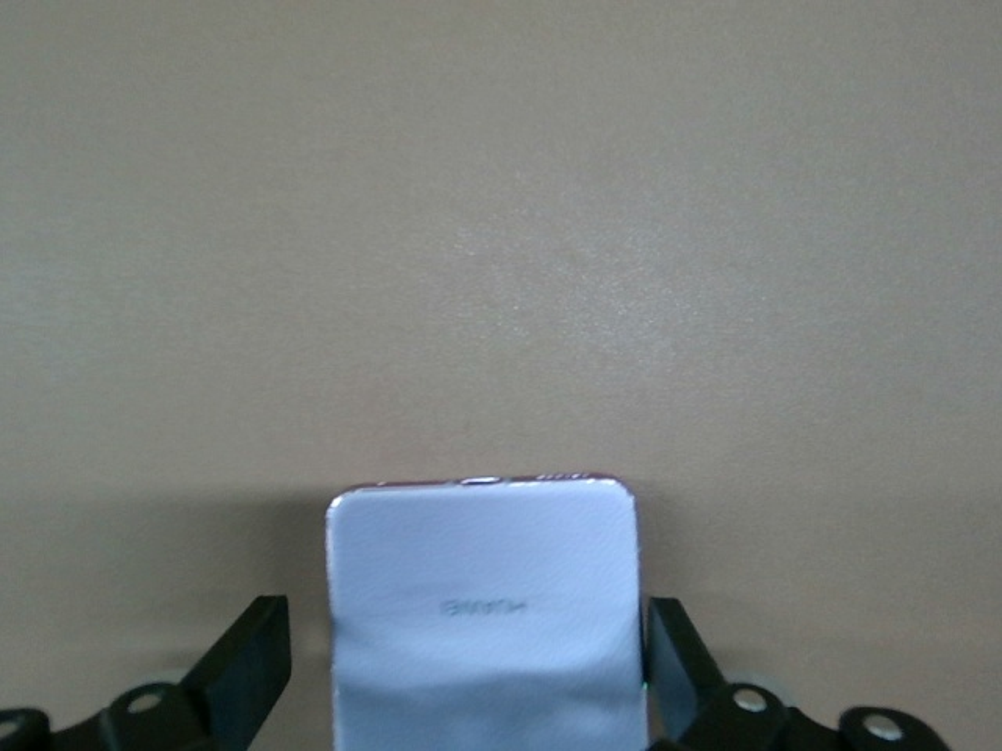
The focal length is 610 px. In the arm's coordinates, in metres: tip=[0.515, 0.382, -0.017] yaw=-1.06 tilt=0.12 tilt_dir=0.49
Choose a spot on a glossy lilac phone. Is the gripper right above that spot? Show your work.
Glossy lilac phone: at (487, 612)
Going straight down, the gripper lands at: (467, 611)
Offset right in the image ≈ 0.007 m
Offset up in the image ≈ 0.009 m
Image right, in the arm's axes = (cos(yaw), sin(yaw)) = (cos(-1.06), sin(-1.06)) = (0.489, -0.872)
Image up, in the arm's axes = (-sin(yaw), cos(yaw)) = (0.872, 0.489)
Move = offset right × image right + offset up × image up = 0.007 × (0.489, -0.872) + 0.009 × (0.872, 0.489) = (0.011, -0.002) m
New position = tip + move = (0.515, 0.382) + (0.011, -0.002) = (0.526, 0.380) m
Distance to move = √(0.011² + (-0.002)²) = 0.011 m
Lined up (within 0.02 m)? 0.011 < 0.02, so yes
